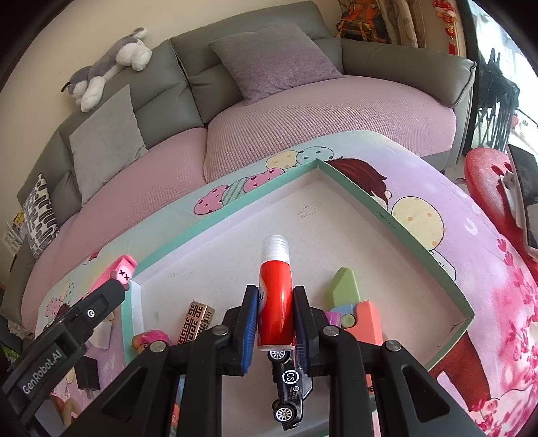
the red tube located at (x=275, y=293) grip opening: 0.7 inches
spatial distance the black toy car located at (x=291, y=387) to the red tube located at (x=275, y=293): 2.5 inches
